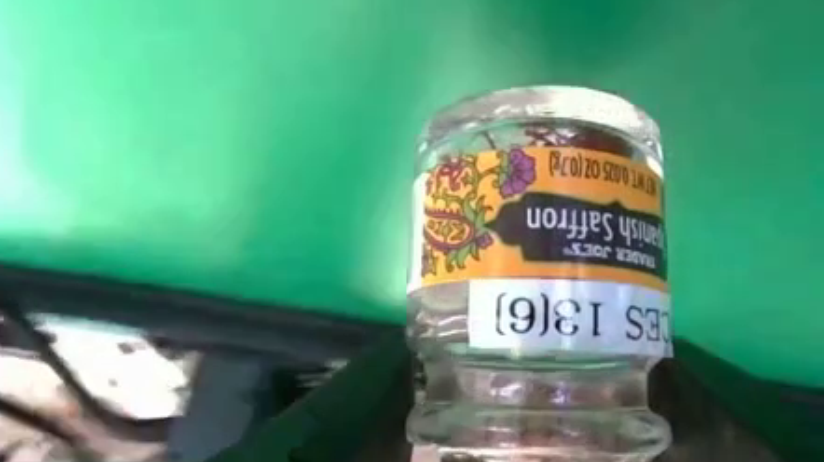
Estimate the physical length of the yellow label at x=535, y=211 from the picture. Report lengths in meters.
0.04
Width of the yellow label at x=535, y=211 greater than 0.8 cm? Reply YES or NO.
YES.
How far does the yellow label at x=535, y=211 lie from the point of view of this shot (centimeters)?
9
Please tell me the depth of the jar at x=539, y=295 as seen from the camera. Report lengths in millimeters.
83
